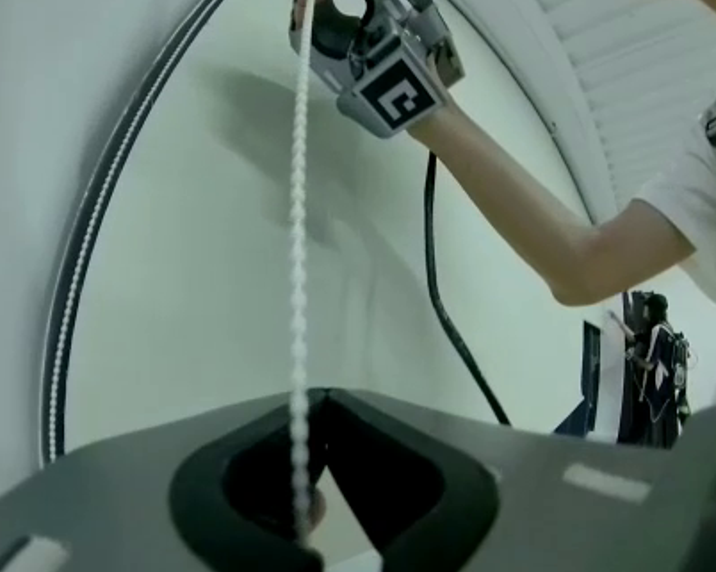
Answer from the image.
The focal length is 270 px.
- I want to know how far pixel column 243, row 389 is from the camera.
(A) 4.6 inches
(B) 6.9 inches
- B
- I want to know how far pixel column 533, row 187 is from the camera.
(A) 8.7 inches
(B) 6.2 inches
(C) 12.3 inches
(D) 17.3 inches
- A
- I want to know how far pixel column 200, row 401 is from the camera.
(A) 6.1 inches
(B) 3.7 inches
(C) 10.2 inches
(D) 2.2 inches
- A
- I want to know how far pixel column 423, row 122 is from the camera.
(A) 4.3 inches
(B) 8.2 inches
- B
